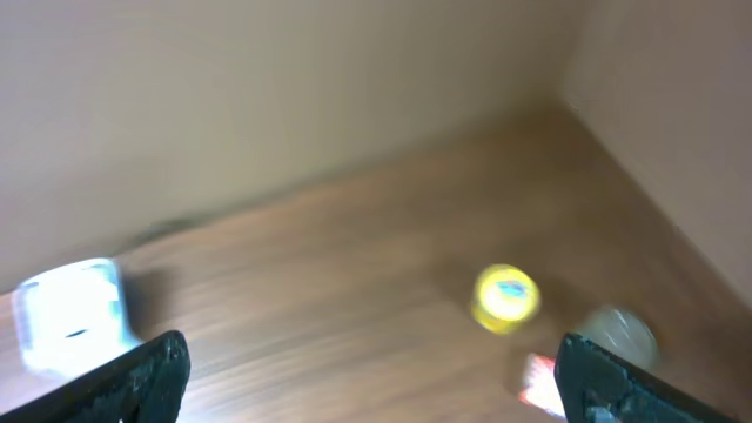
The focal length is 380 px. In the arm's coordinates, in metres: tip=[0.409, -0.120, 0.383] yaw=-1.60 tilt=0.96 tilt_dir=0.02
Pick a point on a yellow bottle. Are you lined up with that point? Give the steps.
Yellow bottle: pixel (508, 294)
Where the gripper would land if it went straight down: (399, 414)
Offset right in the image: about 0.124 m
Offset up in the image: about 0.113 m
Image right, in the arm's axes = (cos(yaw), sin(yaw)) = (cos(-1.60), sin(-1.60)) = (-0.029, -1.000)
Image up, in the arm's axes = (-sin(yaw), cos(yaw)) = (1.000, -0.029)
Move = offset right * image right + offset up * image up = 0.124 * (-0.029, -1.000) + 0.113 * (1.000, -0.029) = (0.109, -0.127) m
Target = tip + move = (0.409, -0.120) + (0.109, -0.127) = (0.518, -0.247) m
Distance to move = sqrt(0.109^2 + (-0.127)^2) = 0.167 m
Lined up (within 0.02 m)? 0.167 >= 0.02, so no
